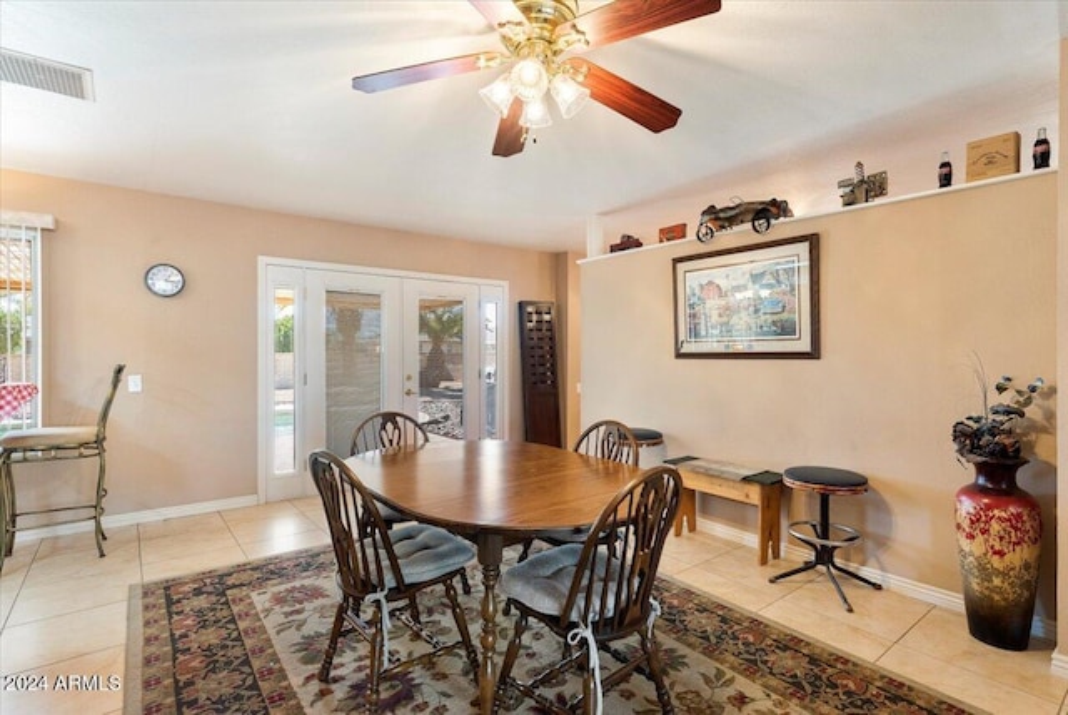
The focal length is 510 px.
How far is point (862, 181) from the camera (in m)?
2.98
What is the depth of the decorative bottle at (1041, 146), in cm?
238.1
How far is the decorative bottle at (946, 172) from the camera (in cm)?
265.9
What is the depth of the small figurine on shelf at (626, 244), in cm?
431.1
